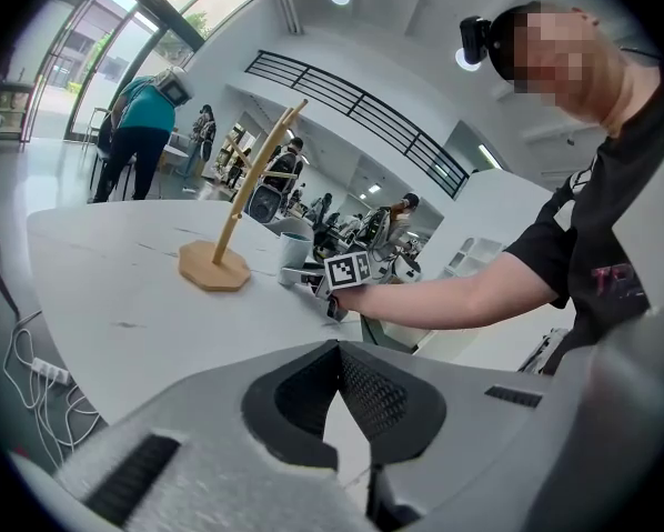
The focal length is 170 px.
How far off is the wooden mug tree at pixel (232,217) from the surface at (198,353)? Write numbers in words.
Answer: Twenty-three centimetres.
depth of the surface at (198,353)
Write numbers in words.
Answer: Seventeen centimetres.
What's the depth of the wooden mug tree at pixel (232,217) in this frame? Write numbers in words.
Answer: Twenty-eight centimetres.
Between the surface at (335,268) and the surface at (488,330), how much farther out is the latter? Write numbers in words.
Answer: Ninety-nine centimetres.
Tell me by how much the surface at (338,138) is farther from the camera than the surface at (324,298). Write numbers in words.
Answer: Two hundred seventy-four centimetres.
